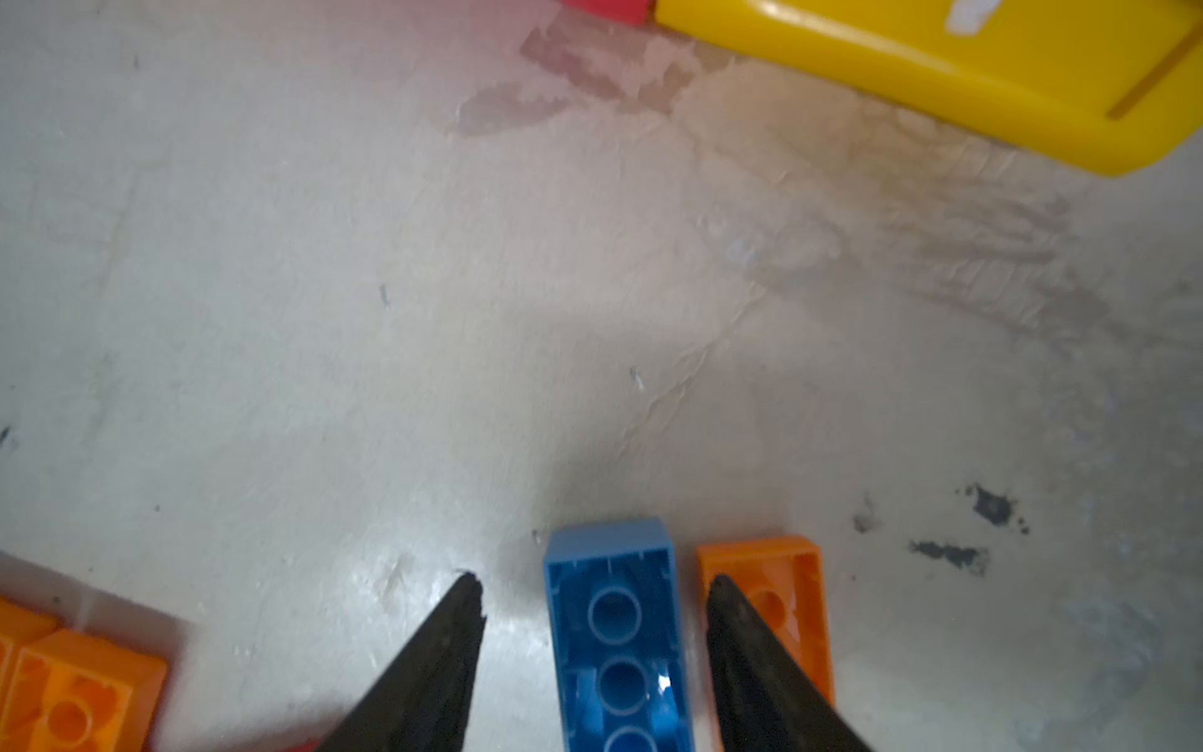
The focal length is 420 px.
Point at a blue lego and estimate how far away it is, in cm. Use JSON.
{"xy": [608, 565], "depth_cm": 9.8}
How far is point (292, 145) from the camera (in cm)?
12.6
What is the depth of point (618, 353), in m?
0.126
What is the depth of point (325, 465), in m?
0.125
